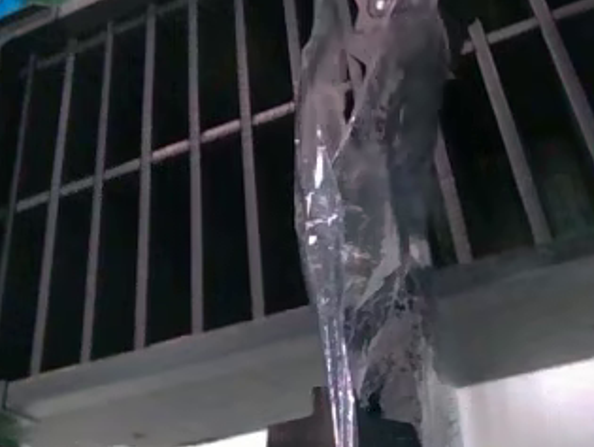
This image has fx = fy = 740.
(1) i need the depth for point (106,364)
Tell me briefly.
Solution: Maybe 0.419 m.
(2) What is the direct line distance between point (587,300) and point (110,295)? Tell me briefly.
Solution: Somewhere around 0.288 m.
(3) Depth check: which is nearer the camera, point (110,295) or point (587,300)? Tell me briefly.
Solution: Point (587,300) is nearer.
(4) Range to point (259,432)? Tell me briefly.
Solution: About 0.536 m from the camera.
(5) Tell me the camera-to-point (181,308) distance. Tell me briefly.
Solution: Estimated at 0.484 m.
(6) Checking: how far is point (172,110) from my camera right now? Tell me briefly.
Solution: Depth: 0.540 m.
